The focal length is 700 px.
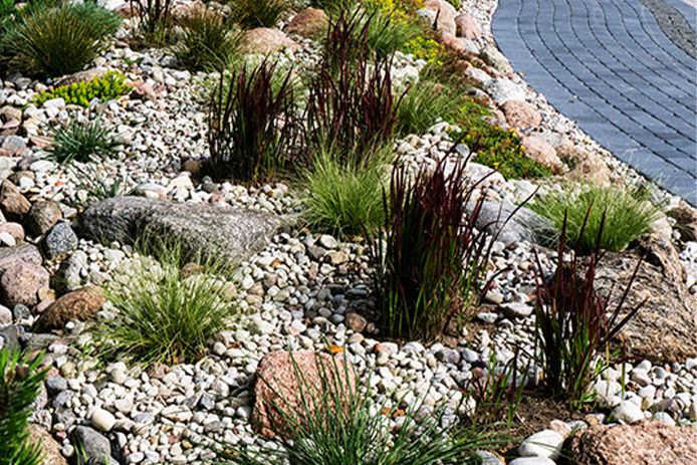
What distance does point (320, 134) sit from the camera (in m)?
4.54

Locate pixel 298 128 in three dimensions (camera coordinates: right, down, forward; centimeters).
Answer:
(-32, -68, 454)

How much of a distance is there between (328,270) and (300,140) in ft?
3.99

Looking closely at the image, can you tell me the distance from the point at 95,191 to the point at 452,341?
2.28 m

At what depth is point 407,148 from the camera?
198 inches

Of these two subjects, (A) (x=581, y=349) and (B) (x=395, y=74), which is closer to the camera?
(A) (x=581, y=349)

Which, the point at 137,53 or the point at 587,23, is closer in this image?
the point at 137,53

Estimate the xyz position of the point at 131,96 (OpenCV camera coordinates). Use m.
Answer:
(-1.66, -1.03, 5.35)

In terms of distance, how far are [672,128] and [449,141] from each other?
271 centimetres

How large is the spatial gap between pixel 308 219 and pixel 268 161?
1.88 feet

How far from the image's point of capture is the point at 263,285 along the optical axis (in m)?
3.64

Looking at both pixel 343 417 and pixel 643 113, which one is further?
pixel 643 113

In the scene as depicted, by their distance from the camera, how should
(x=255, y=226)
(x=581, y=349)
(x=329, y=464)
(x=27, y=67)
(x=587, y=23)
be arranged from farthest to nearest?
(x=587, y=23) > (x=27, y=67) > (x=255, y=226) > (x=581, y=349) > (x=329, y=464)

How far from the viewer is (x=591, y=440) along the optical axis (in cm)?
246

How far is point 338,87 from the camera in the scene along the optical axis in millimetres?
4816

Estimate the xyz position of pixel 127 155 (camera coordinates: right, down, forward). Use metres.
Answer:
(-1.48, -0.52, 4.70)

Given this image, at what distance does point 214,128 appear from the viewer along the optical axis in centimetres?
476

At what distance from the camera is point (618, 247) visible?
407 centimetres

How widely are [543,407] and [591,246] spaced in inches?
60.5

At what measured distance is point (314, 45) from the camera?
6547 millimetres

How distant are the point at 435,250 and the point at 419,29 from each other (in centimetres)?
465

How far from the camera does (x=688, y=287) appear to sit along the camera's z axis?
13.6ft

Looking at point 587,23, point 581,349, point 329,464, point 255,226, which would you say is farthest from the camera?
point 587,23
